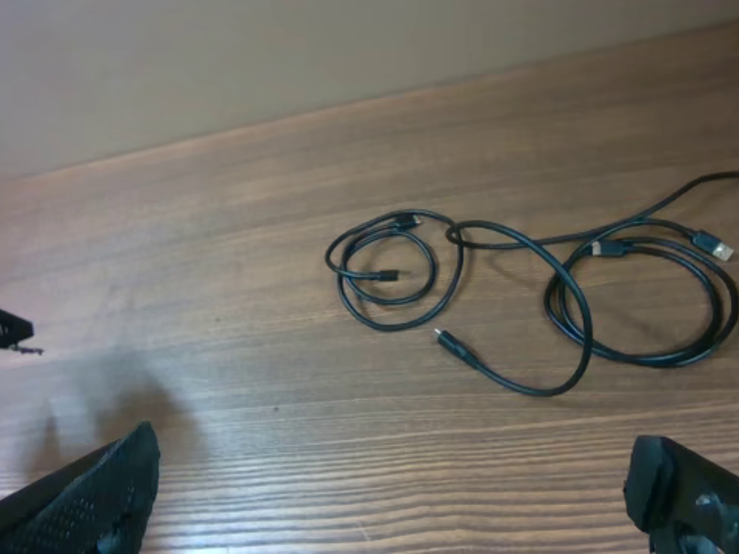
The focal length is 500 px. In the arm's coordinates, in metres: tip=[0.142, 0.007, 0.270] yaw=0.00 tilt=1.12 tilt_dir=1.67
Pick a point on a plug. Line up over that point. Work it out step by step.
Plug: pixel (707, 240)
Spot straight below the gripper: below the picture
Gap right in the picture ≈ 0.215 m
Gap up in the picture ≈ 0.265 m
Picture right, in the arm's axes = (cos(yaw), sin(yaw)) = (cos(0.00), sin(0.00)) = (1.000, 0.000)
Picture up, in the arm's axes = (-sin(yaw), cos(yaw)) = (0.000, 1.000)
Move = gap right * picture right + gap up * picture up = 0.215 * (1.000, 0.000) + 0.265 * (0.000, 1.000) = (0.215, 0.265) m
Goal = tip + move = (0.142, 0.007) + (0.215, 0.265) = (0.357, 0.272) m
Length of the move = sqrt(0.215^2 + 0.265^2) = 0.341 m
Lined up before the move (within 0.02 m)? 0.341 >= 0.02, so no
